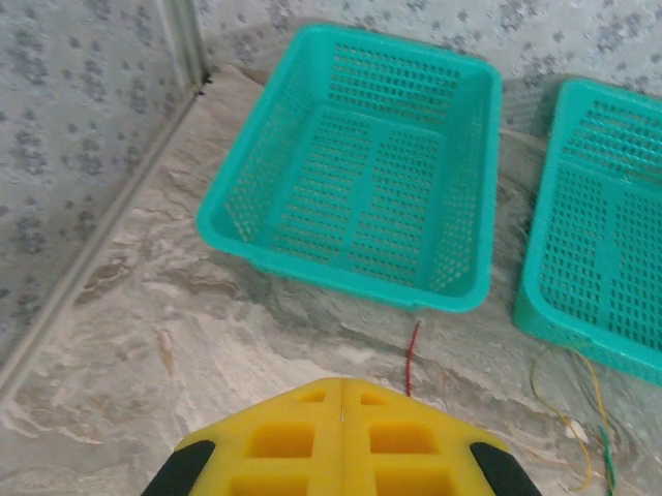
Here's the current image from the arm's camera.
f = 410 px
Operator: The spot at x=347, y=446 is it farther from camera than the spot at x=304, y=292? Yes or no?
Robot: No
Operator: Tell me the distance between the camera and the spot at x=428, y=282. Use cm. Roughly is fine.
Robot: 44
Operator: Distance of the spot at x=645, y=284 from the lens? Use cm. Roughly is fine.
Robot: 48
